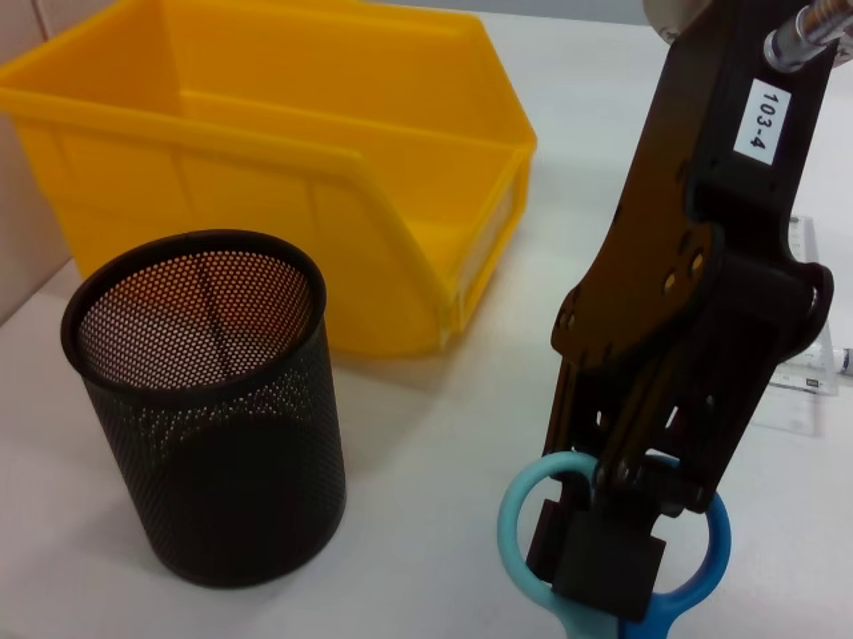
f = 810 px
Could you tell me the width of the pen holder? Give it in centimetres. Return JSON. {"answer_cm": 7.6}
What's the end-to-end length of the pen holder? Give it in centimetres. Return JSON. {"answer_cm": 13.0}
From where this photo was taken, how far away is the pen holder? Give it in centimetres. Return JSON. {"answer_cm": 24.2}
